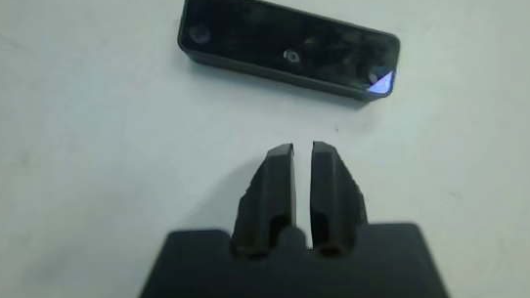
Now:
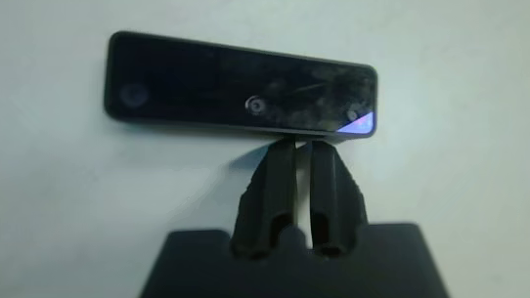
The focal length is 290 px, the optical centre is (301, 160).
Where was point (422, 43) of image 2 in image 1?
out of view
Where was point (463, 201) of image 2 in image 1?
[492, 9]
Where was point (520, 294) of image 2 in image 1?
out of view
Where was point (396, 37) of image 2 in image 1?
out of view
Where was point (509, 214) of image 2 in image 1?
out of view
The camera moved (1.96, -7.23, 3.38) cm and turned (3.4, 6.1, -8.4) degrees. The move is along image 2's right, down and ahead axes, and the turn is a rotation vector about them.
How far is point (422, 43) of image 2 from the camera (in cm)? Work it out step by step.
Match in image 1: out of view, so can't triangulate
Estimated depth ~ 12.8 cm
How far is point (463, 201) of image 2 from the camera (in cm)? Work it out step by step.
Match in image 1: (492, 9)
Lens distortion: small
Without the rotation = (492, 9) rotated by (-3.4, -6.1, 8.4) degrees = (463, 63)
Disparity in y = 63 - 201 = -138 px
Pixels from centre = 63 - 160 = -97 px
Depth = (focal length * move down - pixels from centre * move ahead) / disparity = (290 * (-7.23) - (-97) * 3.38) / (-138) = (-2096.7 - (-327.86)) / (-138) = -1768.84 / (-138) = 12.8 cm
